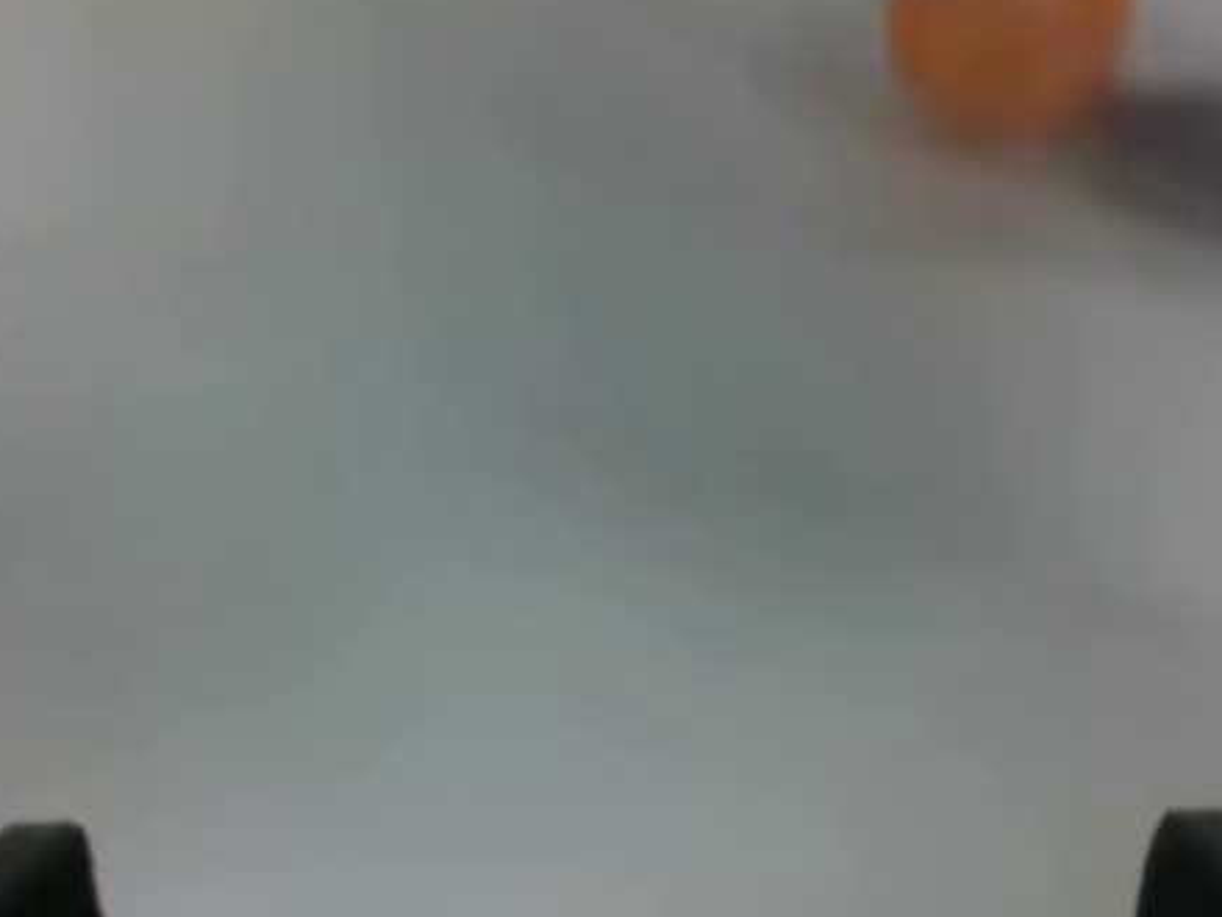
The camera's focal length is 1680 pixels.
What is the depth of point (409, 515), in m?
0.47
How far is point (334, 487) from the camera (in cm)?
47.7
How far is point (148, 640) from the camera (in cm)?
45.1
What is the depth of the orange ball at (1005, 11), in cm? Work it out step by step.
Physical size ≈ 7.6 cm
Endpoints: (890, 11), (1131, 11)
Apparent size = 1131 - 890 = 241 px
Distance = focal length × physical size / apparent size = 1680 × 7.6 / 241 = 53.0 cm
